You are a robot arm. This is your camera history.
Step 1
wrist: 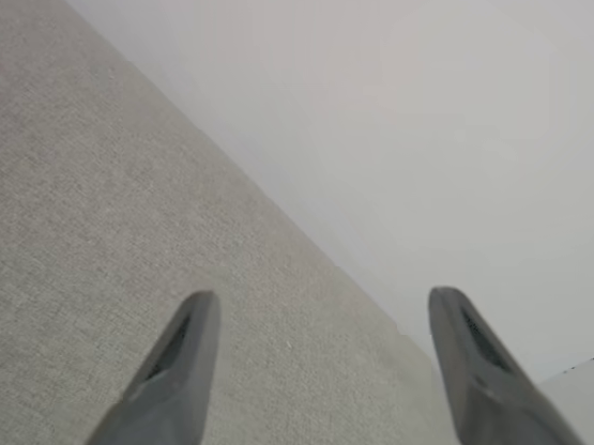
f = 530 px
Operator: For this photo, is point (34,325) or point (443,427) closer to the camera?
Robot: Point (34,325), it seems.
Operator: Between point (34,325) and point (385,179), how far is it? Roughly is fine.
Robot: Close to 48 centimetres.
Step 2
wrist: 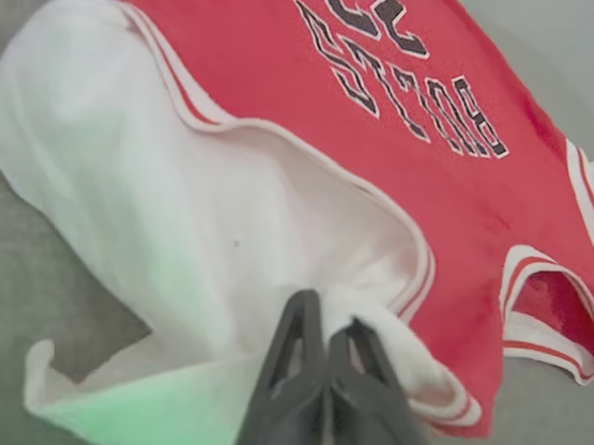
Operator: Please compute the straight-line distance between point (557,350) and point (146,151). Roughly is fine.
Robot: The distance is about 27 centimetres.
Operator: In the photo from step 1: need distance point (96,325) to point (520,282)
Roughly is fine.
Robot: 62 centimetres
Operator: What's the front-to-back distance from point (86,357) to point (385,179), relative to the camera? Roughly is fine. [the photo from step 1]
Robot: by 41 centimetres
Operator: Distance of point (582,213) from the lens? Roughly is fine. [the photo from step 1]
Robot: Somewhere near 65 centimetres.
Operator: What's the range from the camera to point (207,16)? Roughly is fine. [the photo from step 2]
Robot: 24 centimetres, roughly.
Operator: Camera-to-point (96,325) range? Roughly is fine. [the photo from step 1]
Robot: Approximately 23 centimetres.
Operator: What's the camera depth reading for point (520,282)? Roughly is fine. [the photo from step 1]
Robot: Maybe 71 centimetres.
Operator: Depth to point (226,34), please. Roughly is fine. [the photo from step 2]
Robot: 24 centimetres, roughly.
